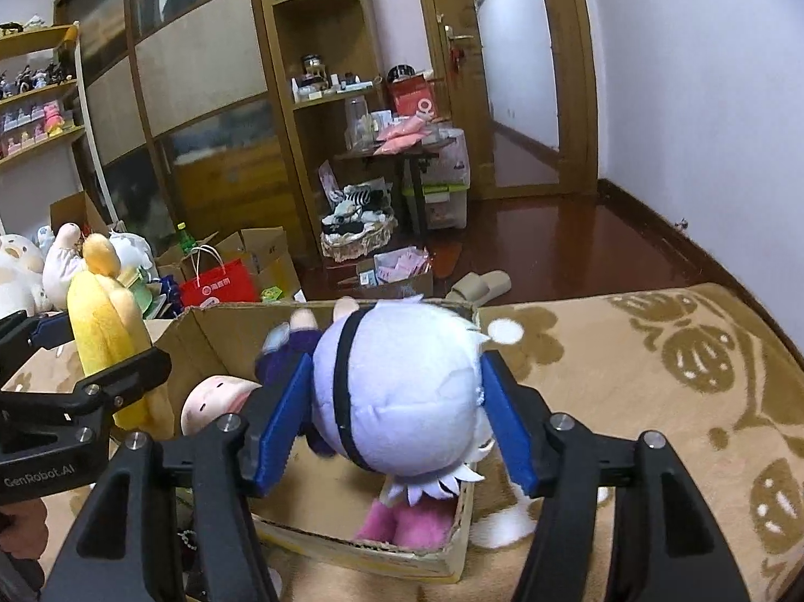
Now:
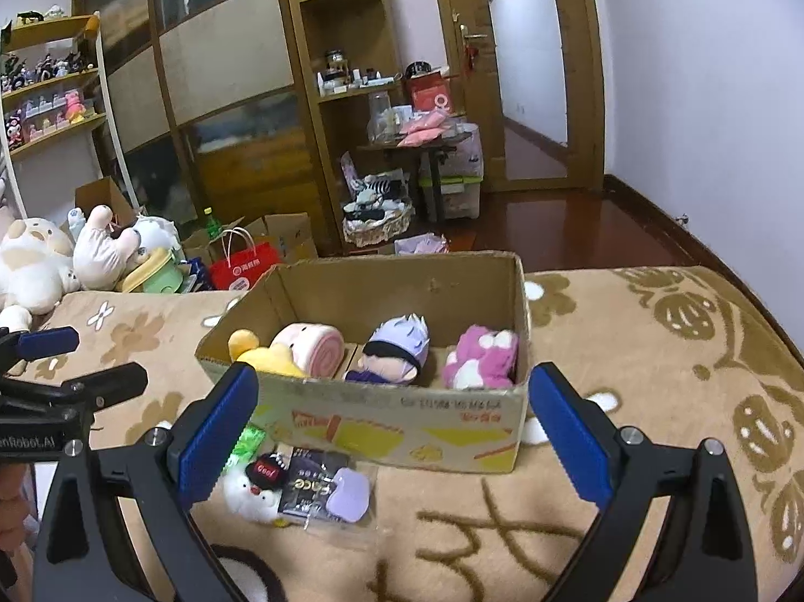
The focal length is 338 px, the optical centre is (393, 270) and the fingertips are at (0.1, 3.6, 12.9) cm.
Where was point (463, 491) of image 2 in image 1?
[395, 600]
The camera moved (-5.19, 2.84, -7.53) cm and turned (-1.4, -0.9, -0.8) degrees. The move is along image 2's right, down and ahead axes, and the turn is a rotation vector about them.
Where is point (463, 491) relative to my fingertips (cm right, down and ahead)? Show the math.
Match in image 1: (395, 600)
Lens distortion: too large to triangulate
Depth by eye ~ 20.7 cm
Right of the camera ~ 5.2 cm
Down from the camera ~ 16.4 cm
Offset = (right, down, depth) - fingertips = (5.2, 16.4, 20.7) - (0.1, 3.6, 12.9) = (5.1, 12.8, 7.8) cm
Is that point where the fingertips would close? no
